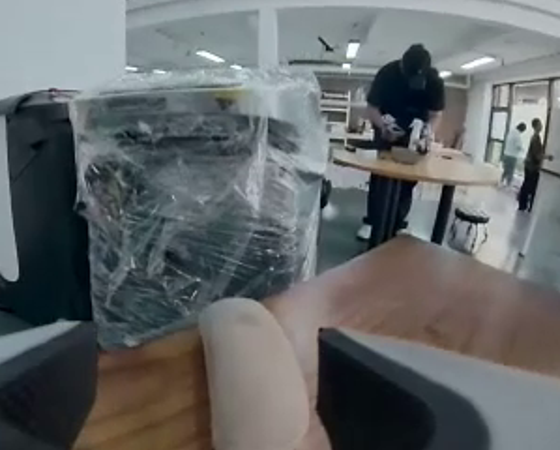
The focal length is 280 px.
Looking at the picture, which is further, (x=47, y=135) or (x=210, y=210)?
(x=47, y=135)

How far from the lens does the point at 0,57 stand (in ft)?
2.609

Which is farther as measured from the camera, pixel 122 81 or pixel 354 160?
pixel 354 160

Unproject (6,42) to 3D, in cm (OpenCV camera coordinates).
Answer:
(-131.5, -89.8, 80.0)

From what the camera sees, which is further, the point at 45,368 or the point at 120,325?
the point at 120,325

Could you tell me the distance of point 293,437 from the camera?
0.587 feet

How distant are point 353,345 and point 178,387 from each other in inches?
8.54

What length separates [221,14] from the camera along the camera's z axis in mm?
3137

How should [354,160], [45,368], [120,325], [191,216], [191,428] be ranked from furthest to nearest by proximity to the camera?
[354,160]
[120,325]
[191,216]
[191,428]
[45,368]

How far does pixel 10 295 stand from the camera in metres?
0.946

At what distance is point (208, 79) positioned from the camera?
1.407 feet

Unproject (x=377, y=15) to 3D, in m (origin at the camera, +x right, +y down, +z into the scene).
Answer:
(1.471, -2.746, 3.295)

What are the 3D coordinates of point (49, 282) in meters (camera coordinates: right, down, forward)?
(-0.888, 0.259, 0.884)

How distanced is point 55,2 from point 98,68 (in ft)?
1.920

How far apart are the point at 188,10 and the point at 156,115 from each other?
4047mm

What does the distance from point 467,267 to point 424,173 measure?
3.385 ft

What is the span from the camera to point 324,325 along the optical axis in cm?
33.6

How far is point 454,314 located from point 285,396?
0.952 feet

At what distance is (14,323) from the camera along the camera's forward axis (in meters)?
0.948

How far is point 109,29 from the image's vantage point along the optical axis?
161.9cm

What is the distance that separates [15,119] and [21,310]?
89.7 centimetres

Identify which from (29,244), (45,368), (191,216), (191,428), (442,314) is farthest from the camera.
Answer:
(29,244)

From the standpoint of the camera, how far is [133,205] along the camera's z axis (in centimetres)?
45.8
